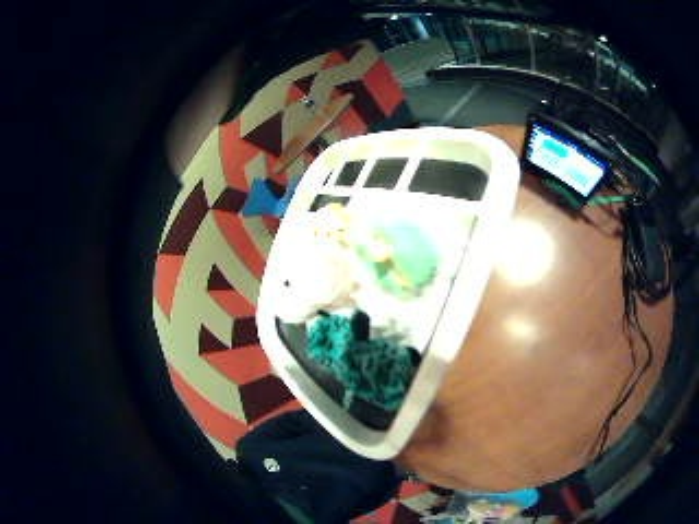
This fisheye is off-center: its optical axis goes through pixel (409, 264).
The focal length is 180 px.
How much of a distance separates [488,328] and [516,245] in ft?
0.430

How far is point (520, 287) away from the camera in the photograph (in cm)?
22.1

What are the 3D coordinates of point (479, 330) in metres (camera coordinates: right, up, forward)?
(0.101, -0.096, 0.234)

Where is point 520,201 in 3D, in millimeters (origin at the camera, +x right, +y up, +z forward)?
(187, 105, 251)

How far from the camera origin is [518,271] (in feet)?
0.750

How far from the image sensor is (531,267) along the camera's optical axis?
0.220 metres

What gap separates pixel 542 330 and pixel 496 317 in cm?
7.1

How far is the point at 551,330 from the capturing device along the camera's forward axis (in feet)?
0.597

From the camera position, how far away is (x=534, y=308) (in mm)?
201

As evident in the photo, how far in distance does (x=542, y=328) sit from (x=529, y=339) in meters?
0.024

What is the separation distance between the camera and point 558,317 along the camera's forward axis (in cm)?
18.3

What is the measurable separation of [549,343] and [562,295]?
6.9cm

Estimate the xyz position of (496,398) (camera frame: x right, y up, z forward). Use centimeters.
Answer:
(12.6, -19.5, 19.0)

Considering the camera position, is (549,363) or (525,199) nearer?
(549,363)

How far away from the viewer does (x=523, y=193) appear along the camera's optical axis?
0.253m

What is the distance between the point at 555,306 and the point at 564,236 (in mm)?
107

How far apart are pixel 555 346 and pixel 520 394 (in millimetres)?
83

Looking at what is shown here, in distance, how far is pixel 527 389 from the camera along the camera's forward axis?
0.562 ft

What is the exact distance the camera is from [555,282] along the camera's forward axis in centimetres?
19.5
